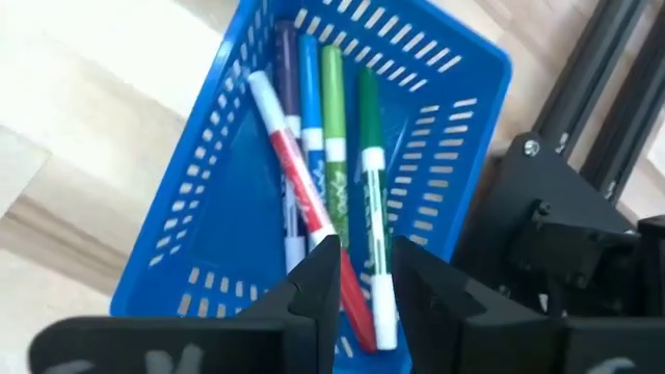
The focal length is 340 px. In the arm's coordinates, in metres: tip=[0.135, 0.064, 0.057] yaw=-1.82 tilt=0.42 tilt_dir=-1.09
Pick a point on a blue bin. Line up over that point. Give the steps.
Blue bin: pixel (206, 260)
Where the gripper would land: (327, 222)
Offset right in the picture ≈ -0.052 m
Offset up in the picture ≈ -0.022 m
Picture right, in the arm's axes = (cos(yaw), sin(yaw)) = (cos(-1.82), sin(-1.82)) = (-0.247, -0.969)
Picture up, in the arm's axes = (-sin(yaw), cos(yaw)) = (0.969, -0.247)
Move = offset right × picture right + offset up × picture up = -0.052 × (-0.247, -0.969) + (-0.022) × (0.969, -0.247) = (-0.008, 0.056) m
Goal = tip + move = (0.135, 0.064) + (-0.008, 0.056) = (0.127, 0.120) m
Length of the move = √((-0.008)² + 0.056²) = 0.057 m
Lined up before moving (within 0.02 m)? 0.057 ≥ 0.02, so no
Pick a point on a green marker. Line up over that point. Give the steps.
Green marker: pixel (384, 308)
Where the gripper would land: (327, 222)
Offset right in the picture ≈ 0.020 m
Offset up in the picture ≈ -0.035 m
Picture right, in the arm's axes = (cos(yaw), sin(yaw)) = (cos(-1.82), sin(-1.82)) = (-0.247, -0.969)
Picture up, in the arm's axes = (-sin(yaw), cos(yaw)) = (0.969, -0.247)
Move = offset right × picture right + offset up × picture up = 0.020 × (-0.247, -0.969) + (-0.035) × (0.969, -0.247) = (-0.039, -0.011) m
Goal = tip + move = (0.135, 0.064) + (-0.039, -0.011) = (0.096, 0.053) m
Length of the move = √((-0.039)² + (-0.011)²) = 0.041 m
Lined up before moving (within 0.02 m)? 0.041 ≥ 0.02, so no
